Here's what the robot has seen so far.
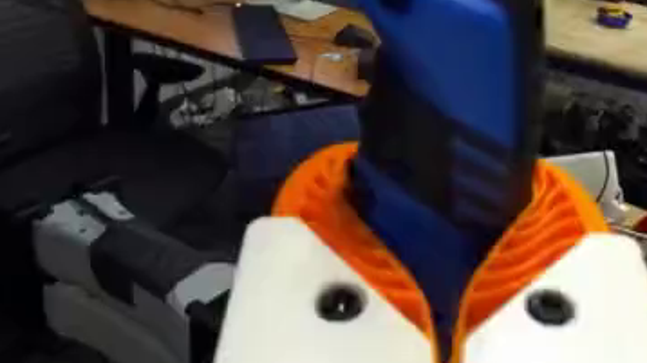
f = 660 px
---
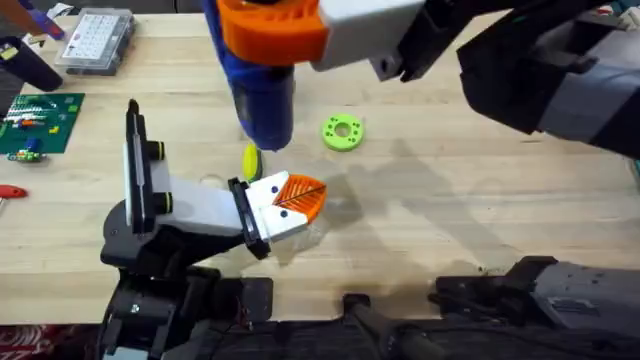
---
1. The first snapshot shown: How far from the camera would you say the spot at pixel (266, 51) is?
Around 1.76m
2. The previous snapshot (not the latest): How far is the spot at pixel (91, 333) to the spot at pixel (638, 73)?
Around 1.87m
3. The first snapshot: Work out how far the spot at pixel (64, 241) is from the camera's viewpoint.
Around 0.56m
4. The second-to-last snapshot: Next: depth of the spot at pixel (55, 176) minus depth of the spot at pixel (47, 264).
Around 1.23m
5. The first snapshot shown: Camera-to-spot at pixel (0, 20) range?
Around 1.80m
